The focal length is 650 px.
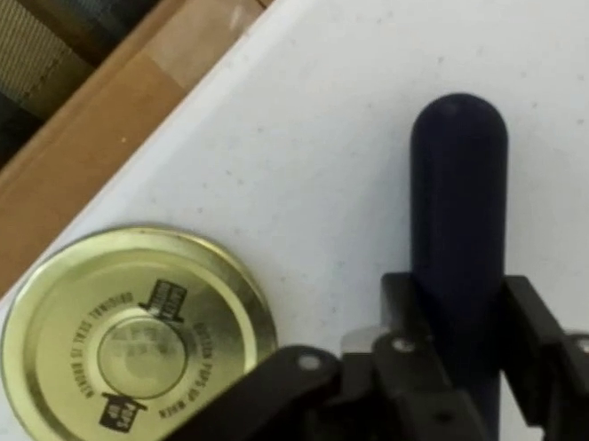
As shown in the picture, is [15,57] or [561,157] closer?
[561,157]

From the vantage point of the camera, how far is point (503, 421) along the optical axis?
187mm

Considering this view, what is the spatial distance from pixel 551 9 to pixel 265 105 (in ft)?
0.267

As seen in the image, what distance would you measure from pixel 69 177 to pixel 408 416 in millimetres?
142

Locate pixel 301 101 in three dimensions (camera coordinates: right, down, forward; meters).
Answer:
(0.002, -0.031, 0.171)

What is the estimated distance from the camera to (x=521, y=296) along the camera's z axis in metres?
0.148

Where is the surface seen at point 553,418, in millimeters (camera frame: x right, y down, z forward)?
(51, 39, 125)

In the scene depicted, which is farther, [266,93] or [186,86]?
[186,86]

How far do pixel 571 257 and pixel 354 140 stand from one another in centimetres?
7.2

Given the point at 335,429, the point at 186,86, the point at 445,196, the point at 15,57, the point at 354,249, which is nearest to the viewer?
the point at 335,429

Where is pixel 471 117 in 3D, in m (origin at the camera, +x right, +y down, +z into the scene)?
(0.042, -0.024, 0.152)

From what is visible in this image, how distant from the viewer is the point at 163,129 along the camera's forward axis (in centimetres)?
17.4

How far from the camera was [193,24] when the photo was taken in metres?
0.200

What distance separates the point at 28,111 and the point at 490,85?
15.1 centimetres

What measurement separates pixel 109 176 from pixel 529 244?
12.4cm

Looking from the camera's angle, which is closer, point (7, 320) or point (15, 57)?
point (7, 320)

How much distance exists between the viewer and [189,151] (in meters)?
0.171

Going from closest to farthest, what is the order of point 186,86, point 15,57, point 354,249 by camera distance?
point 354,249 → point 186,86 → point 15,57

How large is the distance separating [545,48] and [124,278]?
12.7 cm

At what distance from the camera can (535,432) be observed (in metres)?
0.187

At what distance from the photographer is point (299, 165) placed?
17.3 centimetres

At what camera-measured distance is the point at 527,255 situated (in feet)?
0.595

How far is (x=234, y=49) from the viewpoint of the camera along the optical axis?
0.173 meters
